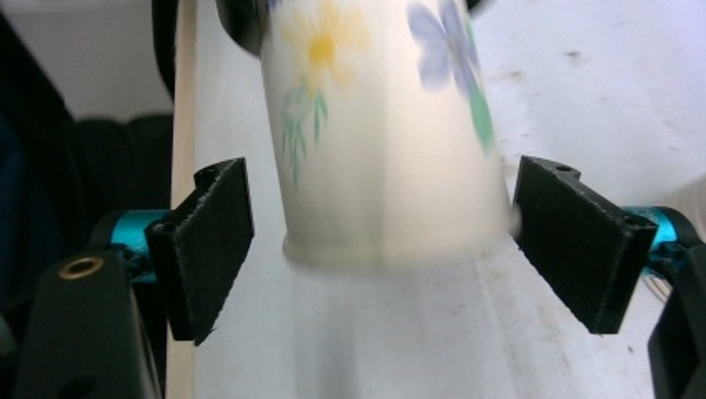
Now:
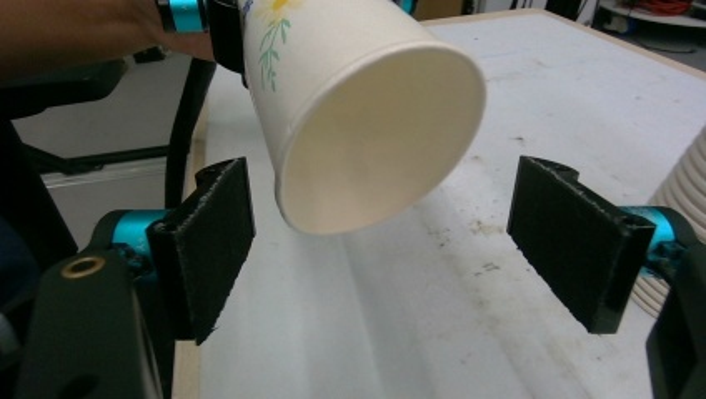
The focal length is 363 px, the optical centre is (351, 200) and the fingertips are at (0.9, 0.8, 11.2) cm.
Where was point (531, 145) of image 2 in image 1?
[585, 65]
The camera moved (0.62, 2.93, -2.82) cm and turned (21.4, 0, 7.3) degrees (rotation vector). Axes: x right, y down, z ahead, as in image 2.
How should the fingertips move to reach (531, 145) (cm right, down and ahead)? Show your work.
Same point in image 1: (585, 65)
Lens distortion: small
Corrected for the turn = (585, 65) rotated by (-21.4, 0, -7.3) degrees = (558, 180)
Shift in y = 180 - 145 = 35 px
Pixels from centre = 180 - 200 = -20 px
Depth = (focal length × move down - pixels from centre × move ahead) / shift = (363 × 2.93 - (-20) × (-2.82)) / 35 = (1063.59 - 56.4) / 35 = 1007.19 / 35 = 28.8 cm
Right of the camera = (x - centre x) × depth / focal length = (531 - 351) × 28.8 / 363 = 14.3 cm
Down from the camera = (y - centre y) × depth / focal length = (145 - 200) × 28.8 / 363 = -4.4 cm
From the fingertips = (right, down, depth) - fingertips = (14.3, -4.4, 28.8) - (0.9, 0.8, 11.2) = (13.4, -5.2, 17.6) cm
Would the fingertips close on that exact spot? no
